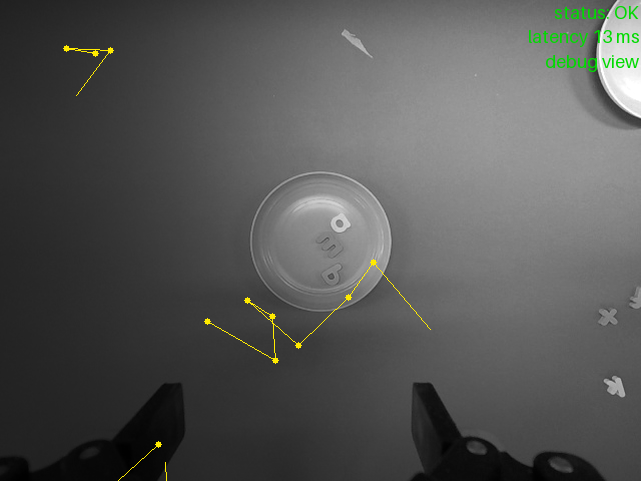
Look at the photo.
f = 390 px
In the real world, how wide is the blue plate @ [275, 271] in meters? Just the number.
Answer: 0.199
